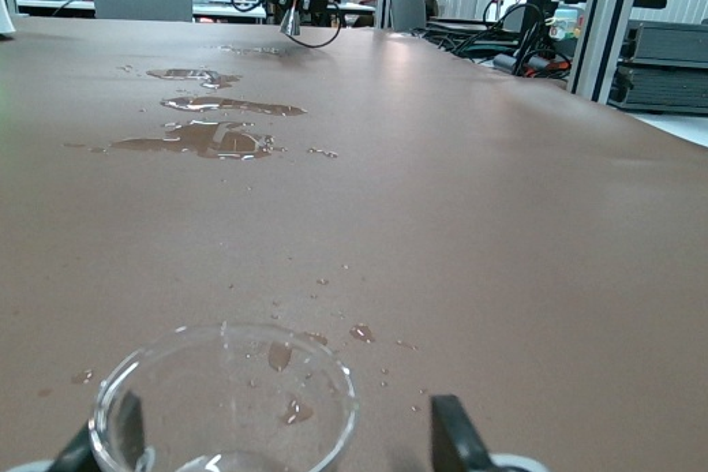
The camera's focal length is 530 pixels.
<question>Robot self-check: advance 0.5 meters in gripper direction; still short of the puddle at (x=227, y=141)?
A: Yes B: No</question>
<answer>B</answer>
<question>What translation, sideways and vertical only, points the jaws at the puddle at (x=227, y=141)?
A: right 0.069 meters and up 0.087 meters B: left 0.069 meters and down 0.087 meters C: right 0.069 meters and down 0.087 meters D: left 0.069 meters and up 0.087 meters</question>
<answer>D</answer>
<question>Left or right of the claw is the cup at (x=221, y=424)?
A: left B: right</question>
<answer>A</answer>
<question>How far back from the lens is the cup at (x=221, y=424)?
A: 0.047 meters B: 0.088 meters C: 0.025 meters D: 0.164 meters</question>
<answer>D</answer>
